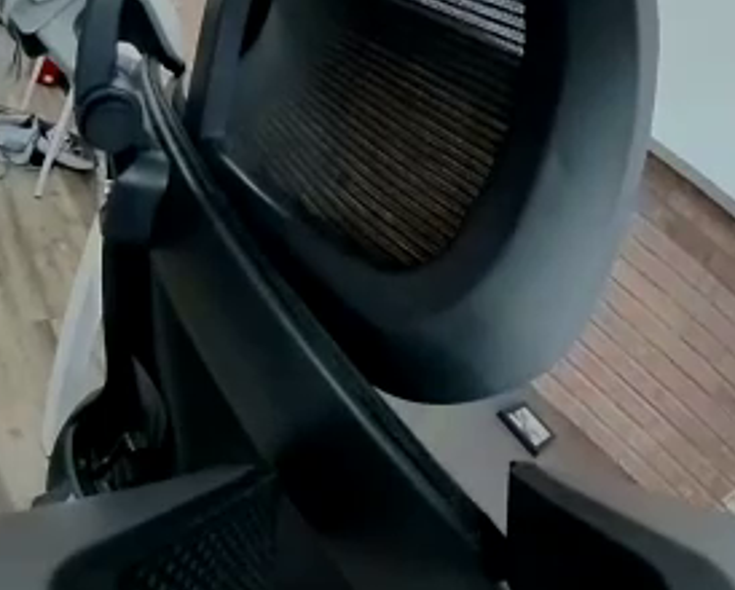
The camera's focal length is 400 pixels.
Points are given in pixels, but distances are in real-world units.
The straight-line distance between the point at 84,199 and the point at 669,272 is 232 centimetres.
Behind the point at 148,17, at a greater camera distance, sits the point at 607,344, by 65 centimetres.
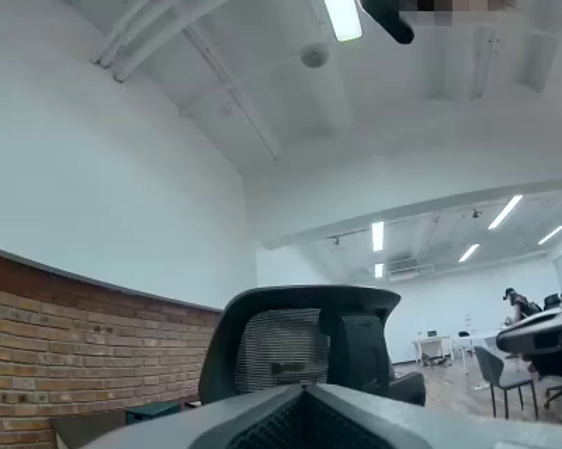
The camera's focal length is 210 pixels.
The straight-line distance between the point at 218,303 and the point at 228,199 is 109 centimetres.
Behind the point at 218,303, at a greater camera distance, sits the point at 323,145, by 72 centimetres.
